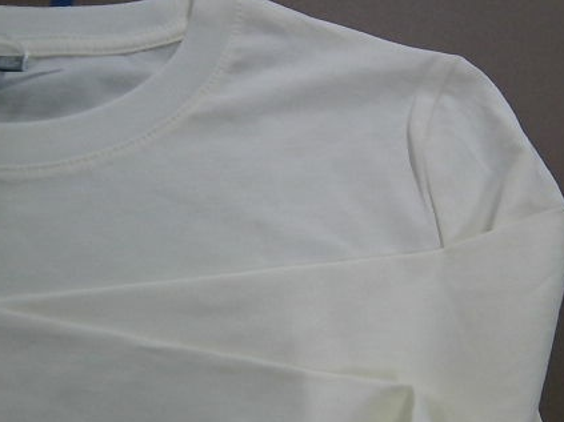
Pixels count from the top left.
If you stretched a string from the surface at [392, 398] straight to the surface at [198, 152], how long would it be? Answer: 5.4 inches
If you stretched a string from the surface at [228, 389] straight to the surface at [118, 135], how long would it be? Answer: 4.8 inches
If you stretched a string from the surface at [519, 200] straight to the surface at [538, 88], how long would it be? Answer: 2.8 inches
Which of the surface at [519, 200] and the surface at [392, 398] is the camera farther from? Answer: The surface at [519, 200]
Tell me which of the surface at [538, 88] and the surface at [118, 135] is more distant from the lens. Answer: The surface at [538, 88]
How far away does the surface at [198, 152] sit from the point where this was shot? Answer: 11.0 inches
